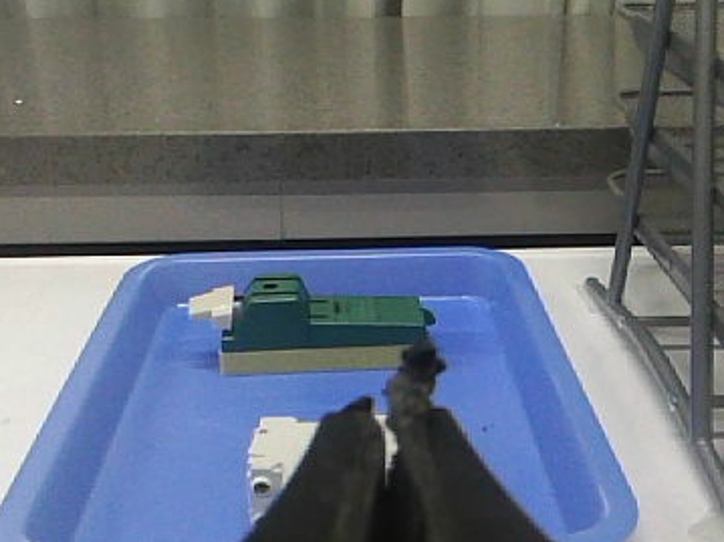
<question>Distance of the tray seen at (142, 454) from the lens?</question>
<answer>49.9 cm.</answer>
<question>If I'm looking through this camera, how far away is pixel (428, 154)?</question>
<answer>The camera is 73.5 cm from pixel (428, 154).</answer>
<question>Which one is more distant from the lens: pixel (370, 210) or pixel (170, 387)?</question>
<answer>That would be pixel (370, 210).</answer>
